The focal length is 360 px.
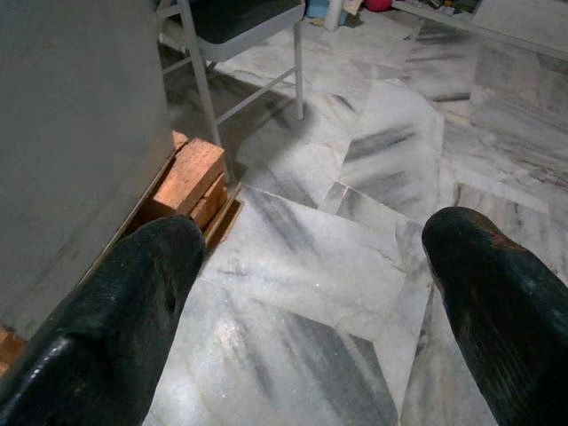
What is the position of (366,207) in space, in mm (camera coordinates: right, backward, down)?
(233, -1042, -7)

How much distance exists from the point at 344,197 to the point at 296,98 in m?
0.38

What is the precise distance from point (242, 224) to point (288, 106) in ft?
1.75

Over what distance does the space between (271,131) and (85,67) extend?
2.471 feet

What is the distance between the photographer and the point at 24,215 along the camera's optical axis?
0.43m

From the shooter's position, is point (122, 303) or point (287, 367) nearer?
point (122, 303)

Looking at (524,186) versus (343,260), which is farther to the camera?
(524,186)

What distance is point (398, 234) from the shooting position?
1.00m

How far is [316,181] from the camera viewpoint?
3.516ft

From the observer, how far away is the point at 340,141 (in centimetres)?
119.6

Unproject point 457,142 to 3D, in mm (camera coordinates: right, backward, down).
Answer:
(620, -1288, -243)

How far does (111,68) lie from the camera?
50.2cm

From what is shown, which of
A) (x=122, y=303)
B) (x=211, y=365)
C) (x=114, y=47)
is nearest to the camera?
(x=122, y=303)

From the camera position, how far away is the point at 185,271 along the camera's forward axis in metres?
0.09

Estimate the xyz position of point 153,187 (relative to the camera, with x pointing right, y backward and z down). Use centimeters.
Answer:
(-27.4, -74.2, -4.6)

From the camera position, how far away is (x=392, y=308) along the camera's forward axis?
0.87 meters

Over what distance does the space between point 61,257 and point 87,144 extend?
16.7cm

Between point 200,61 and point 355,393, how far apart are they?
78.1cm

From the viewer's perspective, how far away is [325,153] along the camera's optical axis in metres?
1.15

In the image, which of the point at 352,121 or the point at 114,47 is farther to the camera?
the point at 352,121

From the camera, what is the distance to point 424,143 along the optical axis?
1.26 metres

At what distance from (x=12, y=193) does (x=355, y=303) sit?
2.319ft

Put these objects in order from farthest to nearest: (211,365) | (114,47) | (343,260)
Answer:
(343,260) > (211,365) > (114,47)
